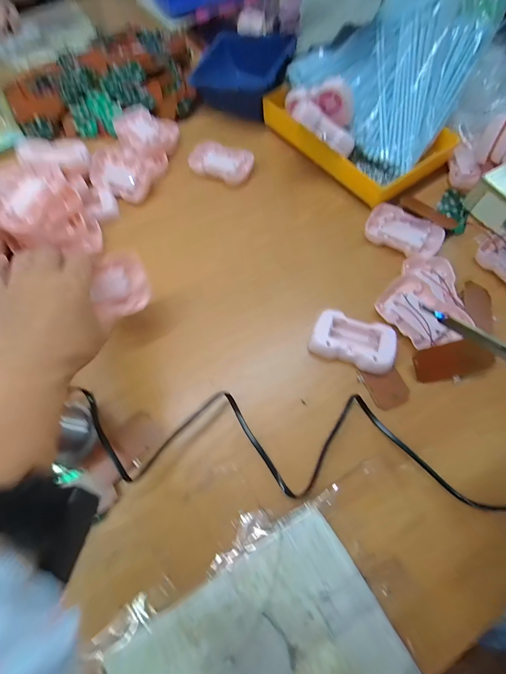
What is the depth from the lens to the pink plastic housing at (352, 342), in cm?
32.1
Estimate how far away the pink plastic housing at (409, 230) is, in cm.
37.5
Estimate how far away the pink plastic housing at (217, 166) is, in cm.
43.7
